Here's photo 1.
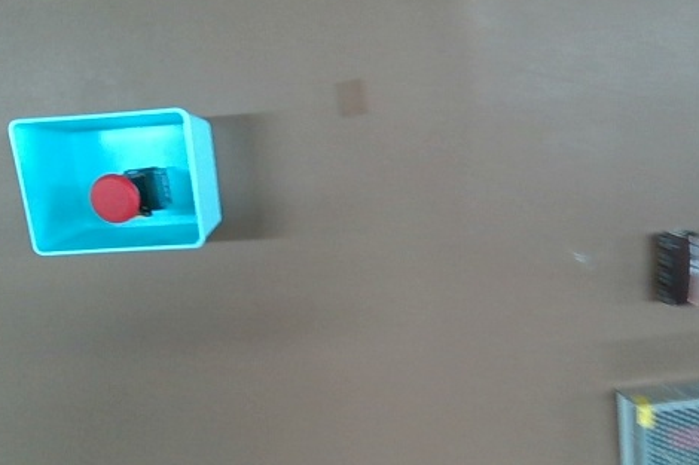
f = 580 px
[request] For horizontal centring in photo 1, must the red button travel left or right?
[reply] right
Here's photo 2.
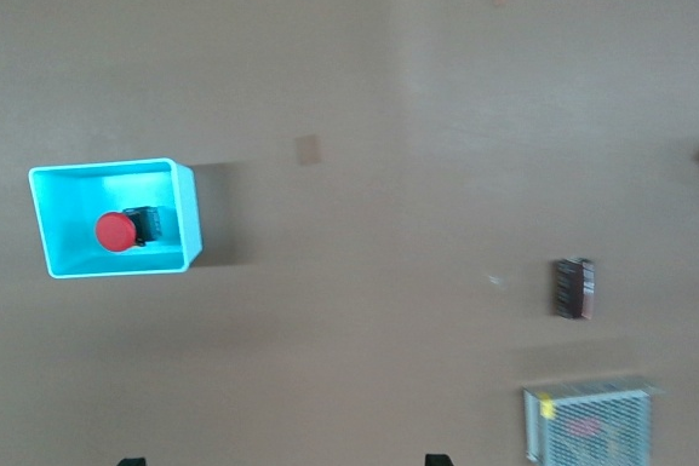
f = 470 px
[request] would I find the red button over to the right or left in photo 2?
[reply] left
